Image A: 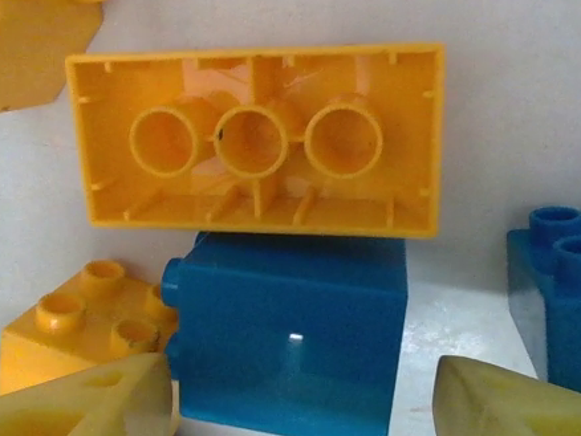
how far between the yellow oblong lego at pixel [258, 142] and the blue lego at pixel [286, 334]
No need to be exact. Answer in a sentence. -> In the real scene, the yellow oblong lego at pixel [258, 142] and the blue lego at pixel [286, 334] are separated by 34 millimeters, point to point.
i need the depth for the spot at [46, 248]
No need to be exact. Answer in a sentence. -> Seen from the camera, the spot at [46, 248] lies at a depth of 130 millimeters.
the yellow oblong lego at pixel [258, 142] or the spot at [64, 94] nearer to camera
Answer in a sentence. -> Of the yellow oblong lego at pixel [258, 142] and the spot at [64, 94], nearest the camera position is the yellow oblong lego at pixel [258, 142].
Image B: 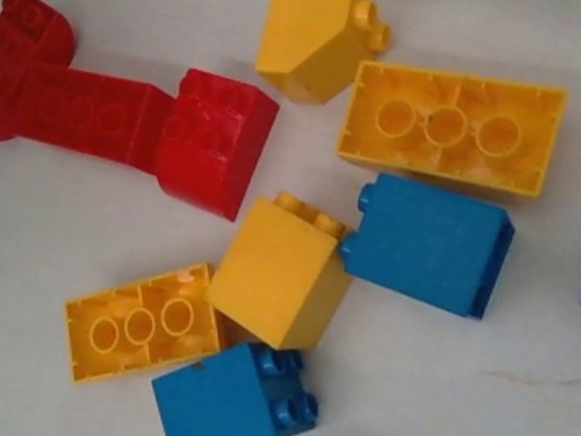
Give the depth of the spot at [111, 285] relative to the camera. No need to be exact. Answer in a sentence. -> From where the picture was taken, the spot at [111, 285] is about 262 millimeters away.
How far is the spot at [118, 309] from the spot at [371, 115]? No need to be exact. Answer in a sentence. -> The 3D distance between the spot at [118, 309] and the spot at [371, 115] comes to 116 millimeters.
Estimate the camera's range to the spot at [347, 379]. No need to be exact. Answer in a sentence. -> The spot at [347, 379] appears at a camera distance of 216 millimeters.
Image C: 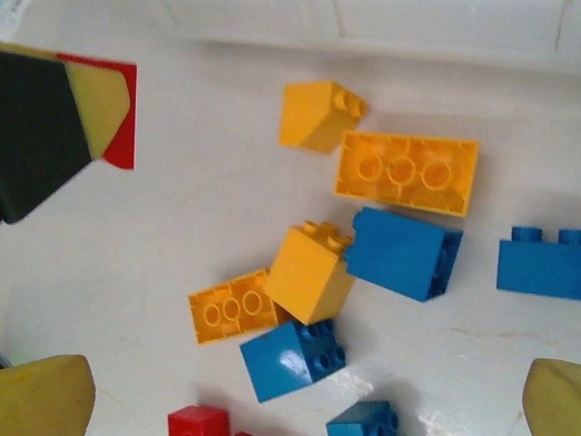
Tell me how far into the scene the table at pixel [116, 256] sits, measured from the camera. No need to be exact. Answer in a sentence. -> Seen from the camera, the table at pixel [116, 256] lies at a depth of 353 millimeters.
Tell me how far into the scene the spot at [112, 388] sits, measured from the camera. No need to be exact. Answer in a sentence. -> Measured from the camera, the spot at [112, 388] is 351 millimeters away.
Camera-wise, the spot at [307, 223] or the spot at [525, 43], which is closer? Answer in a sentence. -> Out of the spot at [307, 223] and the spot at [525, 43], closest to the camera is the spot at [525, 43].
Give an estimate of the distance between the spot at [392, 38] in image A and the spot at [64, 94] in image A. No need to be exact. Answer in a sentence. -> Taking depth into account, the spot at [392, 38] in image A and the spot at [64, 94] in image A are 73 millimeters apart.
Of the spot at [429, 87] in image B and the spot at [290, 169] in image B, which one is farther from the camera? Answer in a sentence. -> Between the spot at [429, 87] in image B and the spot at [290, 169] in image B, the one that lies farther from the camera is the spot at [290, 169] in image B.
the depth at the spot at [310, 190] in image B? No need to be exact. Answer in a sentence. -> The camera depth at the spot at [310, 190] in image B is 234 millimeters.
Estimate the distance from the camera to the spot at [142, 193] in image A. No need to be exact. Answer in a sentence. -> Looking through the camera, the spot at [142, 193] in image A is about 98 millimeters away.
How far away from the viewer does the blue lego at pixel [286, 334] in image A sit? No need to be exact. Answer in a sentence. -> The distance from the camera to the blue lego at pixel [286, 334] in image A is 89 millimeters.
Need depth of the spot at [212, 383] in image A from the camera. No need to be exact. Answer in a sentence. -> Seen from the camera, the spot at [212, 383] in image A lies at a depth of 95 millimeters.
